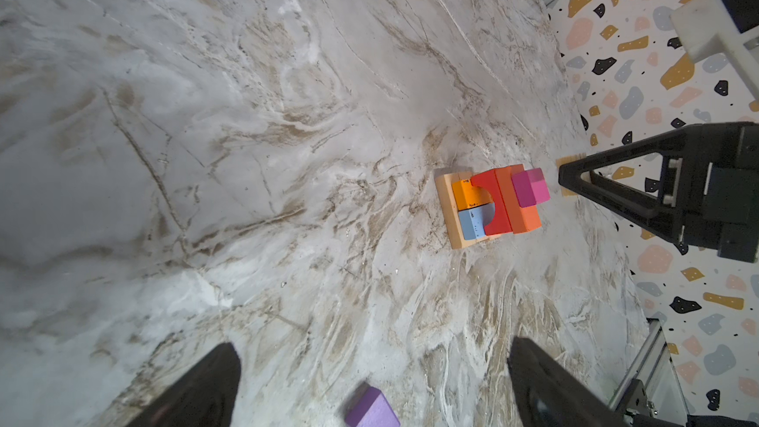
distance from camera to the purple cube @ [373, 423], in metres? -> 0.210 metres
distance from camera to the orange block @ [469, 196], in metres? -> 0.308 metres
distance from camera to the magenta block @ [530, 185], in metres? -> 0.265 metres
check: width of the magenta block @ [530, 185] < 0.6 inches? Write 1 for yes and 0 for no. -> 0
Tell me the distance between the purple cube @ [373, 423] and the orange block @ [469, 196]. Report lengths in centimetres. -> 20.4 centimetres
